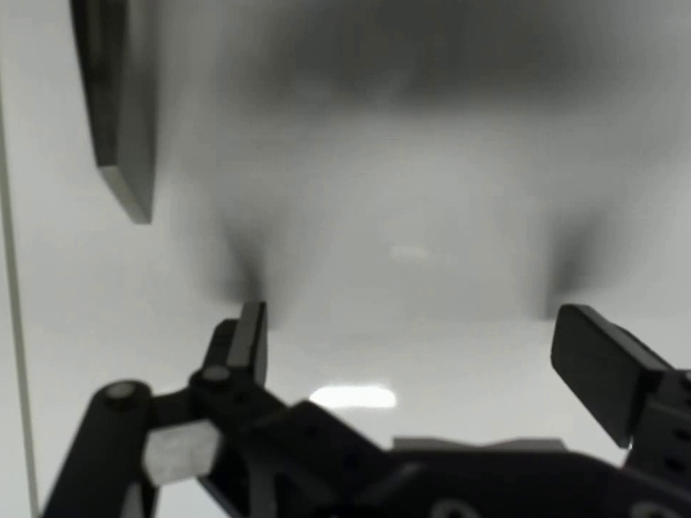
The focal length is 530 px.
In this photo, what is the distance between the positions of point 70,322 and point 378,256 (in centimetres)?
10.1

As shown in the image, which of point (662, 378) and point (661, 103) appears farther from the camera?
point (661, 103)

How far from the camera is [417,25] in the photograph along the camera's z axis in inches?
5.76

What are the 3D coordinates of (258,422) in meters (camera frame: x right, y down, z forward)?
(-0.016, 0.029, 0.093)

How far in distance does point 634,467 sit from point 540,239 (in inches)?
3.61

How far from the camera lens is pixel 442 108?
0.15 metres

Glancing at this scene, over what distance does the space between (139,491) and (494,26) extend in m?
0.14

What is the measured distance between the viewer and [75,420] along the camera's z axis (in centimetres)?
17.3

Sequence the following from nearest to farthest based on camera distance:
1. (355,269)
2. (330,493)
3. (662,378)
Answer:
(330,493) < (662,378) < (355,269)

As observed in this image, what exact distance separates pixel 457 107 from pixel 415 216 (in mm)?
33

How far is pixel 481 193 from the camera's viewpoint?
16.3 centimetres

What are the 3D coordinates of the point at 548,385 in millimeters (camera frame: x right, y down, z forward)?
(68, 43, 184)

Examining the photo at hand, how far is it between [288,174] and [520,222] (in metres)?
0.07

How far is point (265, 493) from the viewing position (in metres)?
0.10

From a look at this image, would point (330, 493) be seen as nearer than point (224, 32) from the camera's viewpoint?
Yes

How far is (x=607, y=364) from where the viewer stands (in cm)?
14.0

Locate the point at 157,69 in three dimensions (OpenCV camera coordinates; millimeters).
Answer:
(-52, -53, 144)

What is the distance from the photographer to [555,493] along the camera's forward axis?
0.290 ft

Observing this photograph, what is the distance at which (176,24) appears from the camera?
141 mm

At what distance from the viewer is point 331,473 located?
0.08 meters

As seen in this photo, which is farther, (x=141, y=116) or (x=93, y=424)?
(x=141, y=116)

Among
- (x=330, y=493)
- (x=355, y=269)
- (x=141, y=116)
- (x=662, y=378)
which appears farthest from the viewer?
(x=355, y=269)

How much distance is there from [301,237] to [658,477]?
0.11 m
